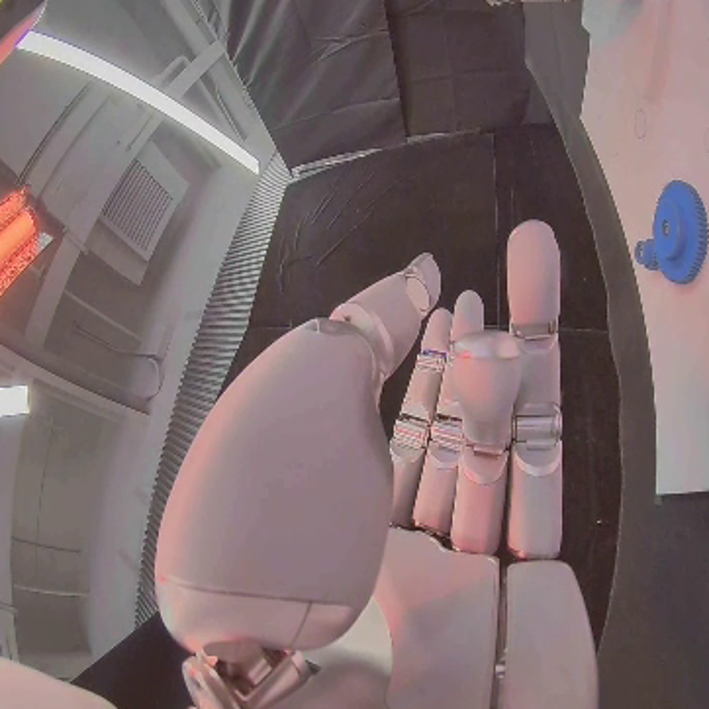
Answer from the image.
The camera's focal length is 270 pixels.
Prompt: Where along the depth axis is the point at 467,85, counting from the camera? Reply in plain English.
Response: From the viewpoint of this photo, the point at 467,85 is 0.838 meters away.

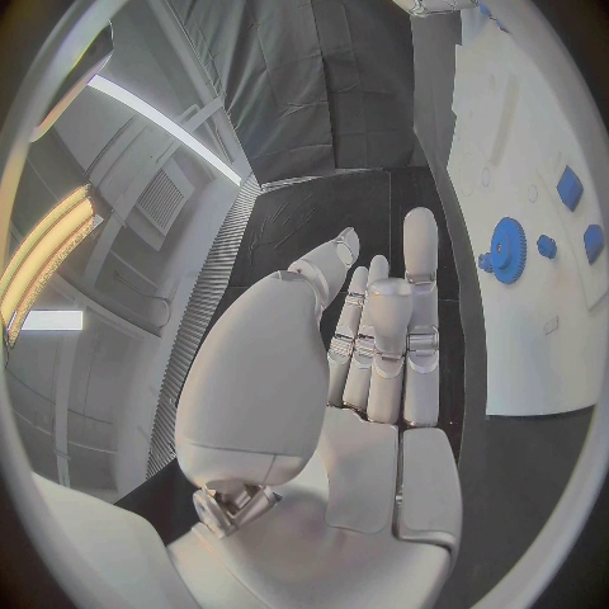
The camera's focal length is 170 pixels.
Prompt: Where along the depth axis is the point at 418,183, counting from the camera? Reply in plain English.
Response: From the viewpoint of this photo, the point at 418,183 is 0.845 meters away.

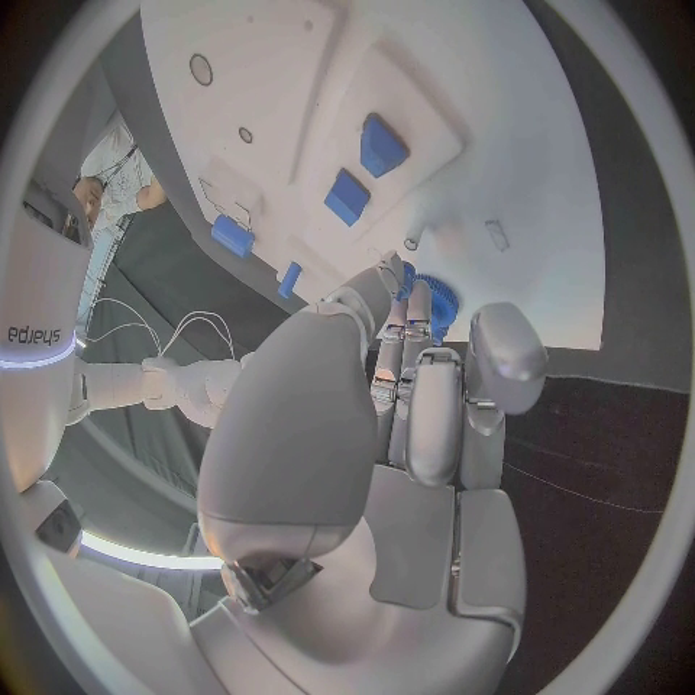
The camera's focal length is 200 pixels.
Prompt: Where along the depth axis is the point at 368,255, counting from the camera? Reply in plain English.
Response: From the viewpoint of this photo, the point at 368,255 is 0.165 meters away.

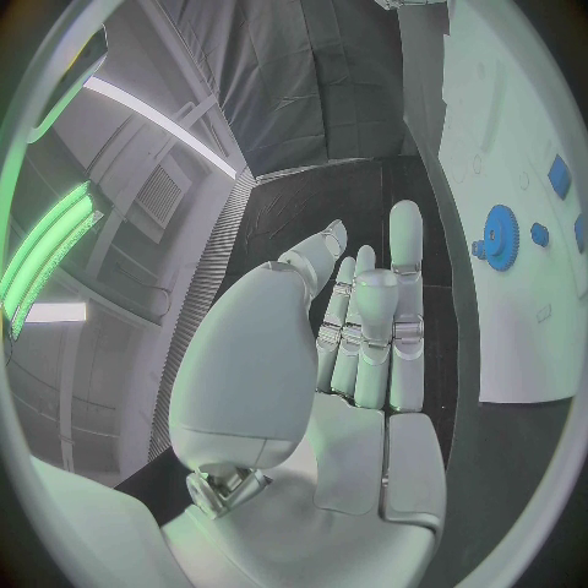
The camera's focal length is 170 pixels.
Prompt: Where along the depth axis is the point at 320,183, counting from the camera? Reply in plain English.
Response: From the viewpoint of this photo, the point at 320,183 is 1.051 meters away.

